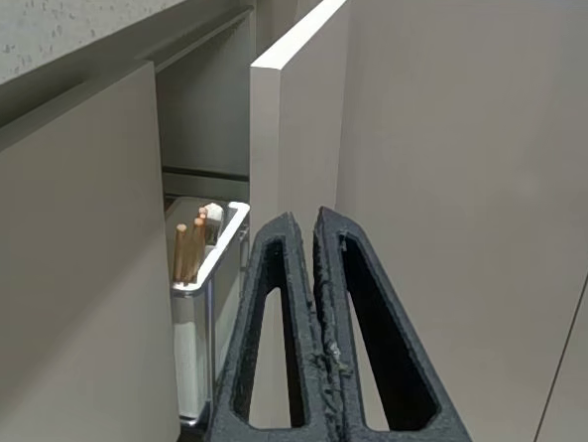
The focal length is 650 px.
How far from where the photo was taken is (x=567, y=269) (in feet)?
2.609

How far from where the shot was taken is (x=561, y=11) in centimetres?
67.1

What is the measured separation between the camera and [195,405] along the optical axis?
1.867ft

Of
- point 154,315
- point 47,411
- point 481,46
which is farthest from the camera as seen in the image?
point 481,46

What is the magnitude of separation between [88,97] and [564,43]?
0.529 metres

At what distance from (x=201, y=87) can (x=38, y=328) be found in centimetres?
45.0

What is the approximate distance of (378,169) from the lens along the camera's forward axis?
785 millimetres

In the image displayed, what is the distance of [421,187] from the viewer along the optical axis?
2.573 feet

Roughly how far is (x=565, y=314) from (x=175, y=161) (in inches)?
20.30

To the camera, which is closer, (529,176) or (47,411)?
(47,411)

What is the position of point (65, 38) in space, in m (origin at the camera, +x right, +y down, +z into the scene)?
(-0.090, -0.071, 0.251)

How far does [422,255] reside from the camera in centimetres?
82.6

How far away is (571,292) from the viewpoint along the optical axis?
808 millimetres

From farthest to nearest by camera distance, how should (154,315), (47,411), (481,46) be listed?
(481,46)
(154,315)
(47,411)

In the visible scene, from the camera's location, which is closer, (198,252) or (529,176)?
(198,252)

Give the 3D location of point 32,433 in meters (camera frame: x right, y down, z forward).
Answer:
(-0.133, 0.107, 0.312)

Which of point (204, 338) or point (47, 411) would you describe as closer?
point (47, 411)

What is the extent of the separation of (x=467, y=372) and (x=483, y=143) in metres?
0.331

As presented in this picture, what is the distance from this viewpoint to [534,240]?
2.580ft

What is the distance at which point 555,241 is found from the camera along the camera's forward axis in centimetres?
78.2

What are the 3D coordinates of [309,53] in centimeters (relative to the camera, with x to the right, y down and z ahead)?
(1.0, -12.0, 47.5)

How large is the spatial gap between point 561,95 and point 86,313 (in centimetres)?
56.1
